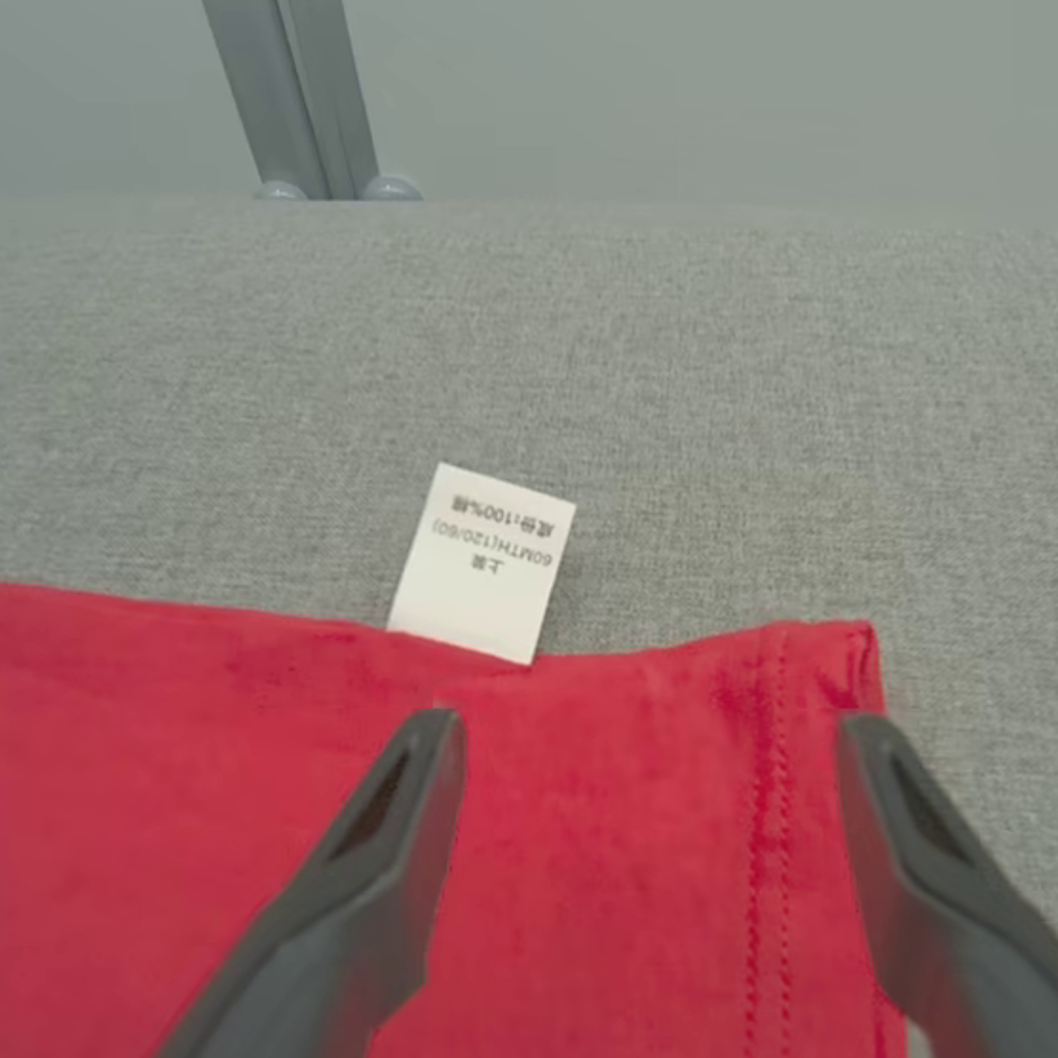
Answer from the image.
Let me know whether the tag exceeds 10 millimetres in width.
Yes
